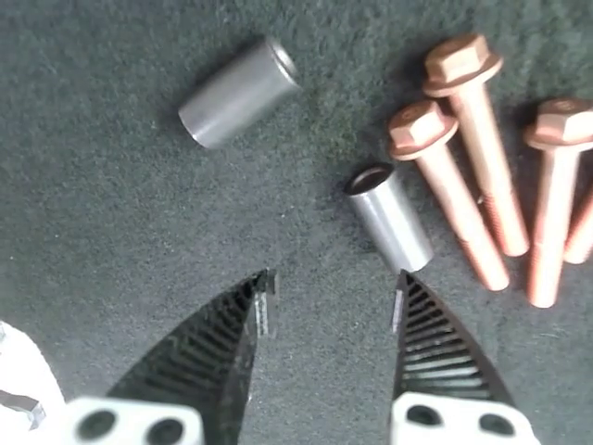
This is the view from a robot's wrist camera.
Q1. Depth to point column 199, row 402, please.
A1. 8.4 centimeters.

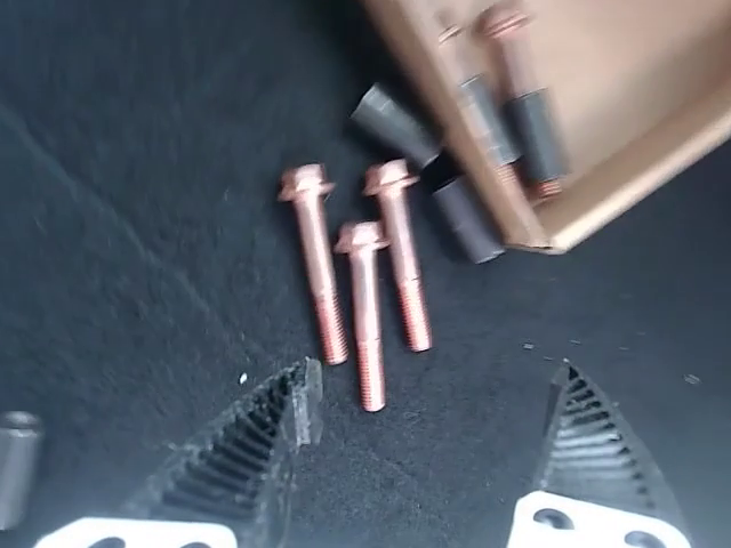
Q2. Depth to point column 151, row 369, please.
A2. 20.6 centimeters.

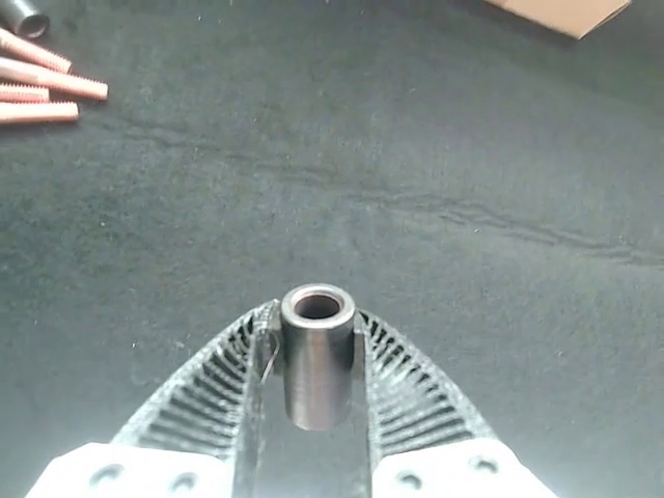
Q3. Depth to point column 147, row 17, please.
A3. 29.1 centimeters.

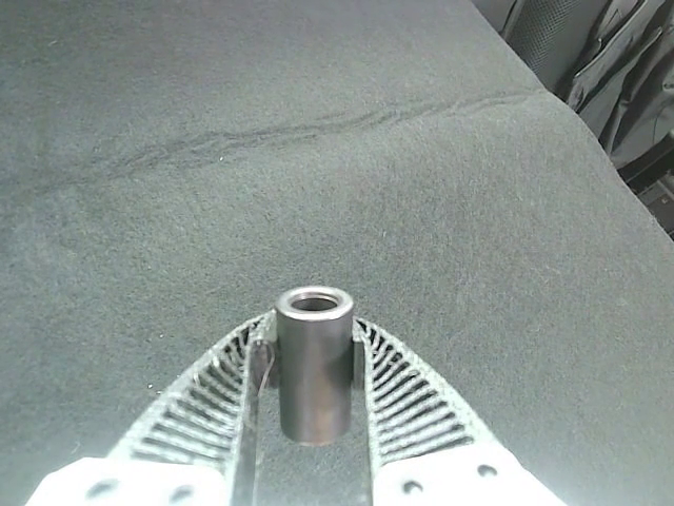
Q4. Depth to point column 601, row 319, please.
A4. 32.2 centimeters.

